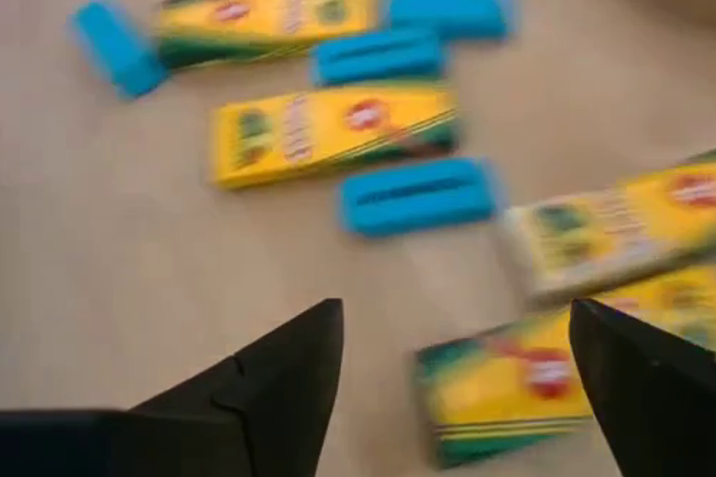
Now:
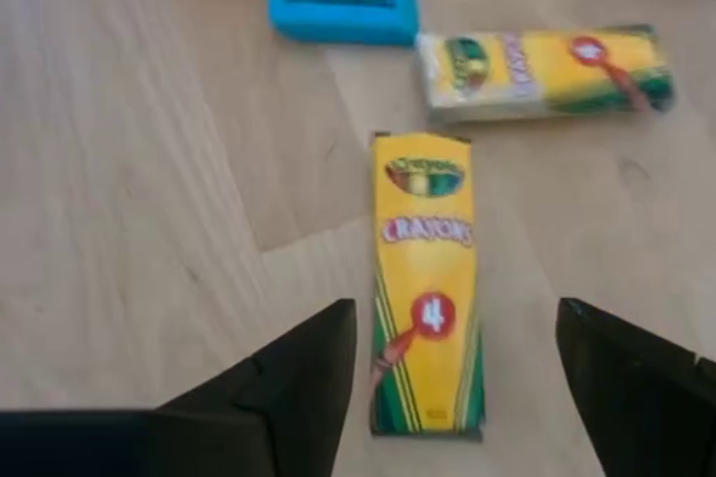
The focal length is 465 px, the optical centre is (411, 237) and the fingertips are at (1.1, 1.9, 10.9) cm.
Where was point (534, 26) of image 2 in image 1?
[630, 172]
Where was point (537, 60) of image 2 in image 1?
[645, 214]
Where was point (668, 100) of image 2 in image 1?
out of view
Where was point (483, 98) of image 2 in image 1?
[591, 271]
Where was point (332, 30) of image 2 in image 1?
[409, 222]
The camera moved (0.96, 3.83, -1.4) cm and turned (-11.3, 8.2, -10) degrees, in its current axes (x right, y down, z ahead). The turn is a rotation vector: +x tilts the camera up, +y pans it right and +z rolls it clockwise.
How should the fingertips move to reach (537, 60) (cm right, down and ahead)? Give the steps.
In image 1: (645, 214)
Lens distortion: small
Without the rotation = (645, 214) rotated by (11.3, -8.2, 10) degrees = (579, 159)
Disparity in y = 159 - 60 = 99 px
Pixels from centre = 159 - 237 = -78 px
Depth = (focal length * move down - pixels from centre * move ahead) / disparity = (465 * 3.83 - (-78) * (-1.4)) / 99 = (1780.95 - 109.2) / 99 = 1671.75 / 99 = 16.9 cm
Right of the camera = (x - centre x) * depth / focal length = (537 - 411) * 16.9 / 465 = 4.6 cm
Down from the camera = (y - centre y) * depth / focal length = (60 - 237) * 16.9 / 465 = -6.4 cm
Offset = (right, down, depth) - fingertips = (4.6, -6.4, 16.9) - (1.1, 1.9, 10.9) = (3.5, -8.3, 6.0) cm
Would closing now pinch that exact spot? no
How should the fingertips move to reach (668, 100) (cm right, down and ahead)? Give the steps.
In image 1: out of view, so can't triangulate
Depth by eye ~ 17.6 cm
Right of the camera = (x - centre x) * depth / focal length = (668 - 411) * 17.6 / 465 = 9.7 cm
Down from the camera = (y - centre y) * depth / focal length = (100 - 237) * 17.6 / 465 = -5.2 cm
Offset = (right, down, depth) - fingertips = (9.7, -5.2, 17.6) - (1.1, 1.9, 10.9) = (8.6, -7.1, 6.7) cm
Would closing now pinch that exact spot? no
